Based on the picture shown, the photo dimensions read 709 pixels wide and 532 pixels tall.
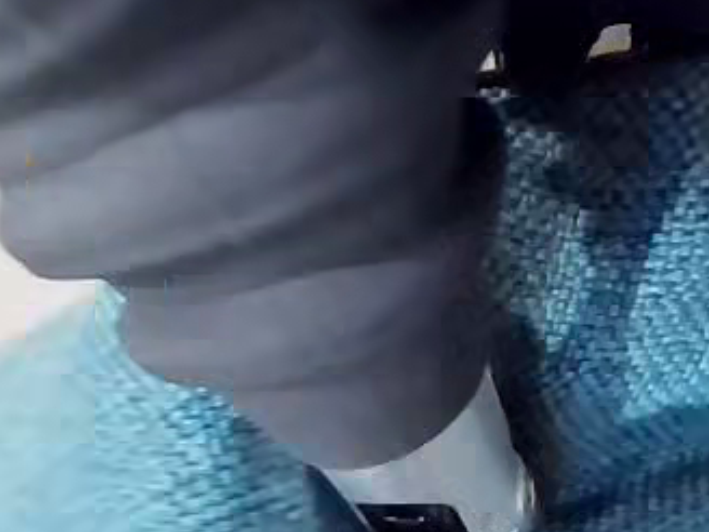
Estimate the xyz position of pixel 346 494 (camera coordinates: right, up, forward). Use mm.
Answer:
(-1, -28, 78)

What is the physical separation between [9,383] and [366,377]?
0.230ft

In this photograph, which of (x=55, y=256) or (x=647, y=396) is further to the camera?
(x=647, y=396)

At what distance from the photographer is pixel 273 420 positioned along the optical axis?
69mm

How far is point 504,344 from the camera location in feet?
0.290

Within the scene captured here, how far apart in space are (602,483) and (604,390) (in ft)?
0.053

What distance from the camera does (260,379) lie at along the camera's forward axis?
0.064 m

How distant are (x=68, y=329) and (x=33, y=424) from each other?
0.051 ft

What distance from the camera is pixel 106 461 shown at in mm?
88

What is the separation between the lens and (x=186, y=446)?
0.275ft

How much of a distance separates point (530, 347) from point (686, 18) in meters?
0.043

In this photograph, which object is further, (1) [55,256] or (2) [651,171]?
(2) [651,171]

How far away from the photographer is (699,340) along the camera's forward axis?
81mm

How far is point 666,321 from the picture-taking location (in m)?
0.081

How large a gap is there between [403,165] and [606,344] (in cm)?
4.6

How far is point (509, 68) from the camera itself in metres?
0.087

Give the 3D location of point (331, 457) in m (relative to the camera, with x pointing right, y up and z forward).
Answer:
(-0.003, -0.022, 0.072)

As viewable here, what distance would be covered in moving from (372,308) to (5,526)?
68mm

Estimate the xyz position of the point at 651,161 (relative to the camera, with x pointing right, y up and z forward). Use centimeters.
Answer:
(3.6, 1.3, 7.9)

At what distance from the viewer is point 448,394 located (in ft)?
0.230

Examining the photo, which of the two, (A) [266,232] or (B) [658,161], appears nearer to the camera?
(A) [266,232]
